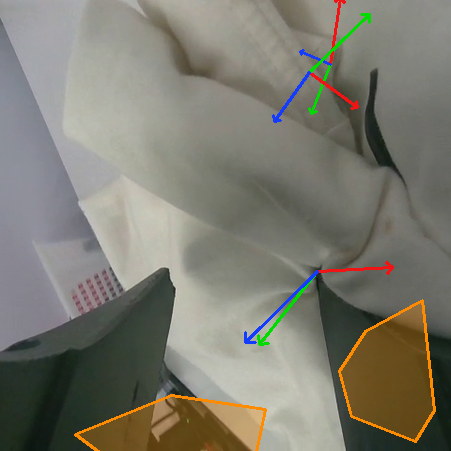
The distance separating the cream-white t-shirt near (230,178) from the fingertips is 4.3 cm.
